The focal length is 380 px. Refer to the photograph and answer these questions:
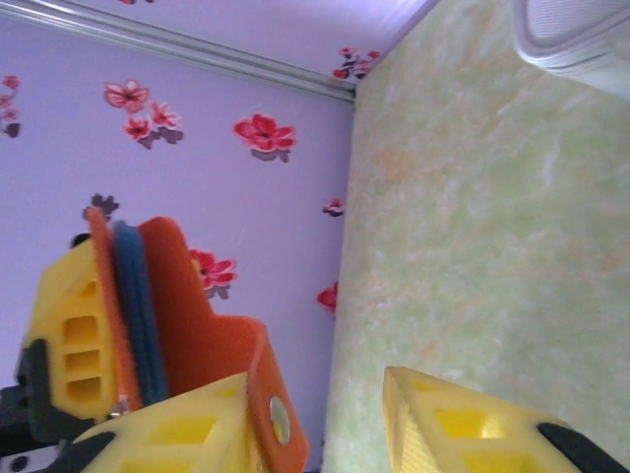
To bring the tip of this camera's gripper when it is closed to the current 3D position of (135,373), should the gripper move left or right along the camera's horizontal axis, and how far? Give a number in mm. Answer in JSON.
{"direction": "left", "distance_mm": 44}

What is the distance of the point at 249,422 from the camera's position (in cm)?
7.7

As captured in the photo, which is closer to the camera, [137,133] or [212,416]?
[212,416]

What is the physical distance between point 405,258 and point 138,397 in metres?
0.411

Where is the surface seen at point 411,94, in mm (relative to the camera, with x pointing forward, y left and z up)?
(508, -125, 190)

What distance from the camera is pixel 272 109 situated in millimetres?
731

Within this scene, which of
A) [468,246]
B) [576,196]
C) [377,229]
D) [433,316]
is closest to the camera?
[576,196]

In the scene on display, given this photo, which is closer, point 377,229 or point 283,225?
point 377,229

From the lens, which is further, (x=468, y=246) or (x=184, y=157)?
(x=184, y=157)

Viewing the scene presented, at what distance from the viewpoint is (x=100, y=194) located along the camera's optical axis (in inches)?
24.77

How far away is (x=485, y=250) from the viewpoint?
346 millimetres

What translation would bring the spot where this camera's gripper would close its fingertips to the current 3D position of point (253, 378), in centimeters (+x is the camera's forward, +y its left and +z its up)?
(-0.9, 1.6, 0.5)

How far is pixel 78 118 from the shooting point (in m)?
0.624

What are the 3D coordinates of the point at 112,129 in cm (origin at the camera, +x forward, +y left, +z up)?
(64.0, 34.5, 18.1)

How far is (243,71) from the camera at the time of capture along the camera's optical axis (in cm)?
70.4

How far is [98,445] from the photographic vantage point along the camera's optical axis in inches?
2.39

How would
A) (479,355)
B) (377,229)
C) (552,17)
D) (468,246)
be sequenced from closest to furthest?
1. (552,17)
2. (479,355)
3. (468,246)
4. (377,229)

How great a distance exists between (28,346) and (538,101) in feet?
1.201

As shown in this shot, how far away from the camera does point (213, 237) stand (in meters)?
0.683

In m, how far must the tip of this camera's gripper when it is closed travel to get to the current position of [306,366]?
0.663

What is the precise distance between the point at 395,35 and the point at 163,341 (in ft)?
1.994

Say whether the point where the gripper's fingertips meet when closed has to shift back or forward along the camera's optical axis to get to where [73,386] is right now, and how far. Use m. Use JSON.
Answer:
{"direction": "forward", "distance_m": 0.040}

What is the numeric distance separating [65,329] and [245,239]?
0.579 m

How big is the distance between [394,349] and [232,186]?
41.0cm

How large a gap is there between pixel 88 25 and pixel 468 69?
1.970 feet

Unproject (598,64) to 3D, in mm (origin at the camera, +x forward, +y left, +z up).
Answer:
(188, -139, 86)

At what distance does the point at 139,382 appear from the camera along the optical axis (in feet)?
0.293
